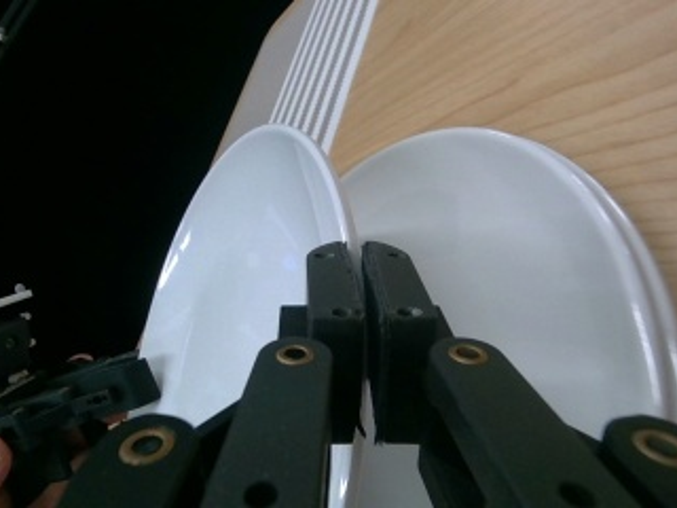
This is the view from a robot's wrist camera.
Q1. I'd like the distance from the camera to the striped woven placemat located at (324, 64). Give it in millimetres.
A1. roughly 390 mm

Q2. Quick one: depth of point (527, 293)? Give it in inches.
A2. roughly 4.9 in

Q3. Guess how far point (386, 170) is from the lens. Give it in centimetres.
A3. roughly 18.4 cm

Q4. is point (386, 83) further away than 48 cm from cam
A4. nope

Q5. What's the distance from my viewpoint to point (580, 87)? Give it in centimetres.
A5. roughly 16.0 cm

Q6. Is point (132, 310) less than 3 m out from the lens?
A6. yep

